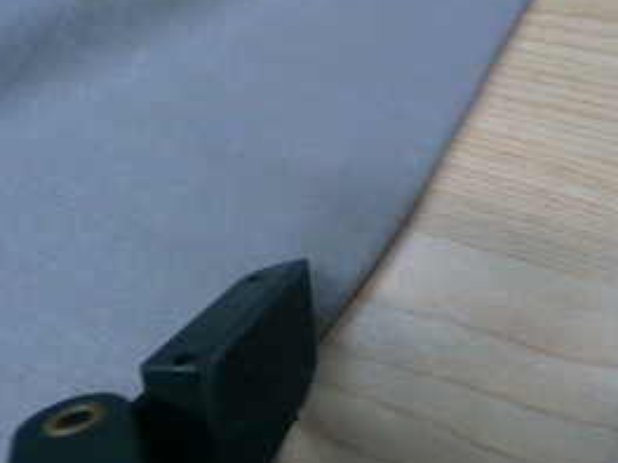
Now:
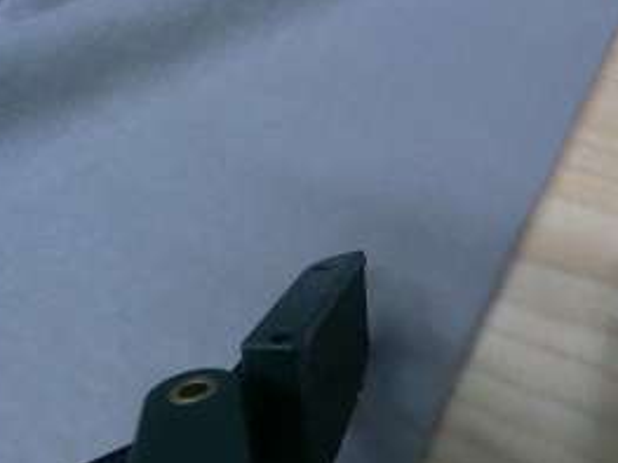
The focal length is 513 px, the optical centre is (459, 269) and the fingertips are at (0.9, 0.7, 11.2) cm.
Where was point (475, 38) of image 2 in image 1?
[353, 53]
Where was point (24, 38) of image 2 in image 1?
out of view
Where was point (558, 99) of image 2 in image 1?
[435, 119]
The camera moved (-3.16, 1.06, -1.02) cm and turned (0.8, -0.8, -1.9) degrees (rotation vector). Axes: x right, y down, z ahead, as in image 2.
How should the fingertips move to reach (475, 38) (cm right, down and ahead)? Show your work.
Same point in image 1: (353, 53)
Lens distortion: small
Without the rotation = (353, 53) rotated by (-0.8, 0.8, 1.9) degrees = (368, 59)
Disparity in x = 368 - 475 = -107 px
Pixels from centre = 368 - 459 = -91 px
Depth = (focal length * move right - pixels from centre * move ahead) / disparity = (513 * (-3.16) - (-91) * (-1.02)) / (-107) = (-1621.08 - 92.82) / (-107) = -1713.9 / (-107) = 16.0 cm
Right of the camera = (x - centre x) * depth / focal length = (475 - 459) * 16.0 / 513 = 0.5 cm
Down from the camera = (y - centre y) * depth / focal length = (38 - 269) * 16.0 / 513 = -7.2 cm
Offset = (right, down, depth) - fingertips = (0.5, -7.2, 16.0) - (0.9, 0.7, 11.2) = (-0.4, -7.9, 4.8) cm
Would the fingertips close on that exact spot? no
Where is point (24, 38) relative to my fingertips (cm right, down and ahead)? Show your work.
Same point in image 1: out of view, so can't triangulate
Depth: about 14.7 cm
Right of the camera: about -12.6 cm
Down from the camera: about -6.7 cm
Offset = (right, down, depth) - fingertips = (-12.6, -6.7, 14.7) - (0.9, 0.7, 11.2) = (-13.5, -7.4, 3.5) cm
Would the fingertips close on that exact spot? no
